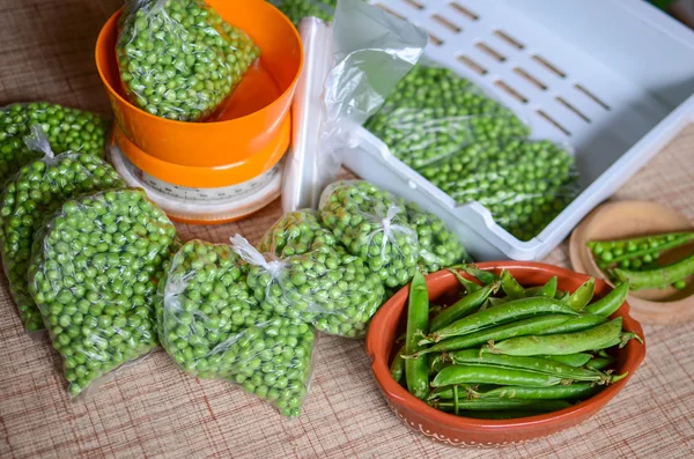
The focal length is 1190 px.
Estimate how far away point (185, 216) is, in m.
0.84
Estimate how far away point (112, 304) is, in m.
0.74
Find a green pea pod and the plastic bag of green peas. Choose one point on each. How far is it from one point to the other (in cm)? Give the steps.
Green pea pod: at (524, 364), depth: about 73.4 cm
Plastic bag of green peas: at (101, 281), depth: about 73.7 cm
Offset in the image plane: about 26.7 cm
Depth offset = 73.7 - 73.4 = 0.3 cm
Distance = sqrt(offset in the image plane^2 + depth offset^2) = sqrt(26.7^2 + 0.3^2) = 26.7 cm
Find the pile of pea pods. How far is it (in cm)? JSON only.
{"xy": [509, 346], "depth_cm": 73.1}
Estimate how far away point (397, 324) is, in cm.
77.5
